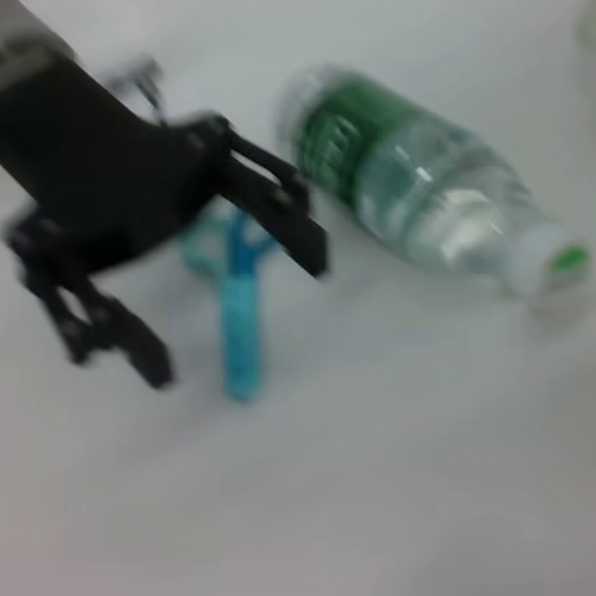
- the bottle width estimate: 0.06 m
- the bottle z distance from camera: 0.42 m
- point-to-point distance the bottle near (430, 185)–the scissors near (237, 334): 0.11 m
